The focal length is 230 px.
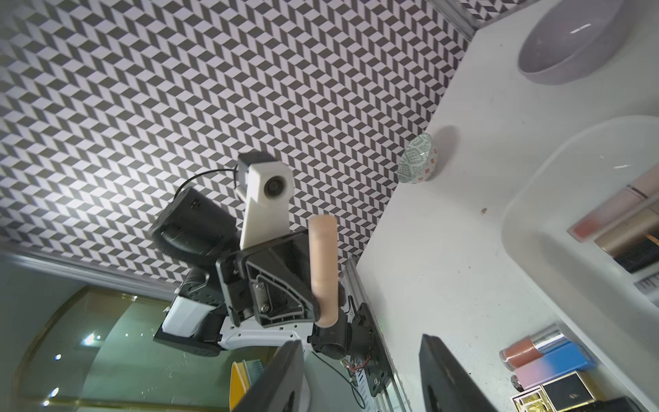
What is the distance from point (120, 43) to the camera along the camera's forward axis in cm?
48.1

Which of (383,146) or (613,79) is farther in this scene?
(383,146)

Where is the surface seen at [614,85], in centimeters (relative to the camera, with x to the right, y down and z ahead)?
(32.4, -14.8, 27.7)

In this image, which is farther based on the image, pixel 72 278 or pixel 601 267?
pixel 72 278

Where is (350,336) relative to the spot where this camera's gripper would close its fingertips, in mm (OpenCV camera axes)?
(5, 188, 388)

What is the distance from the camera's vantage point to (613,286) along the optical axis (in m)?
0.22

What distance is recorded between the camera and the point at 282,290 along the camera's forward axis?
204 mm

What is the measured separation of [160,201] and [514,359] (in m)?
0.77

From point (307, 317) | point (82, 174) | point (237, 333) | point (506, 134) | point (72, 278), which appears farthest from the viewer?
point (72, 278)

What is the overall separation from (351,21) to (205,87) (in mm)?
378

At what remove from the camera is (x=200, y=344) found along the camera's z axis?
41.9cm

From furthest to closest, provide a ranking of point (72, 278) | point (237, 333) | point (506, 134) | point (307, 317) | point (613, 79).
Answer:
point (72, 278) > point (237, 333) > point (506, 134) > point (613, 79) > point (307, 317)

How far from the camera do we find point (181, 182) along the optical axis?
0.59 meters

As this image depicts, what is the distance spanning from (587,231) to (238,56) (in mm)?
679

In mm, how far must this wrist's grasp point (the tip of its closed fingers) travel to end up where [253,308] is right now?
160

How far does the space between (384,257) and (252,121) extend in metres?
0.46

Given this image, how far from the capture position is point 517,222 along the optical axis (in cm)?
27.9

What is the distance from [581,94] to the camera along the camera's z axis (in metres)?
0.31

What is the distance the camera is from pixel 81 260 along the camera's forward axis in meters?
0.60

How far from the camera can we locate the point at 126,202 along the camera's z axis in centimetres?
57.9

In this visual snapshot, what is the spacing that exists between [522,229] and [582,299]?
8.4cm

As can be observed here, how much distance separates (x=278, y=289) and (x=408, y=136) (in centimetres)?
60.3

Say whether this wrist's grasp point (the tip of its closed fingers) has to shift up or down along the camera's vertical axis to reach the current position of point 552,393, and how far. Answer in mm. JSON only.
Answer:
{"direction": "down", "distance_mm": 110}

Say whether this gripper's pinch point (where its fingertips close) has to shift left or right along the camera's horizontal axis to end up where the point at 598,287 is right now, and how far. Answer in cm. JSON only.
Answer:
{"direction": "right", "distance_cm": 24.7}

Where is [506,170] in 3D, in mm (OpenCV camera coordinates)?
(253, -66, 363)

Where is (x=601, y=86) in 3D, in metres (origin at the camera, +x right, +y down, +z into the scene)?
(0.321, -0.153, 0.289)

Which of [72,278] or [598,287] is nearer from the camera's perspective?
[598,287]
